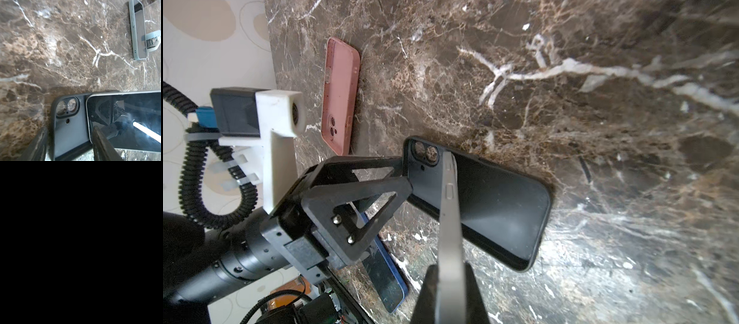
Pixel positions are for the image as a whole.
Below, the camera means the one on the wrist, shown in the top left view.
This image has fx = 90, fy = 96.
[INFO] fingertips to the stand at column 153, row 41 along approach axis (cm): 24
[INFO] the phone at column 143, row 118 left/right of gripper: right
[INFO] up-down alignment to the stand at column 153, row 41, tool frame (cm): up by 6
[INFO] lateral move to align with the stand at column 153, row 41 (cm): right by 27
